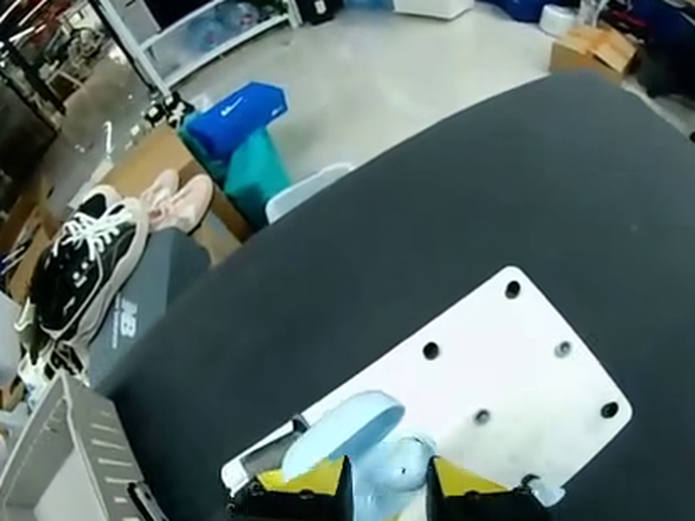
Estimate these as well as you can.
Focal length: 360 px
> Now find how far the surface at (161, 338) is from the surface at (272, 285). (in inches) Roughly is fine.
about 6 in
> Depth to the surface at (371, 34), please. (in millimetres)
about 2106 mm
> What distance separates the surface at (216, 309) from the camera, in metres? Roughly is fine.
about 0.33 m
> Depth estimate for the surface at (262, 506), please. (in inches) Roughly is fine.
about 3 in
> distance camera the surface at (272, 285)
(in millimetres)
about 326 mm
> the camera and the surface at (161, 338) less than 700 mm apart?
yes
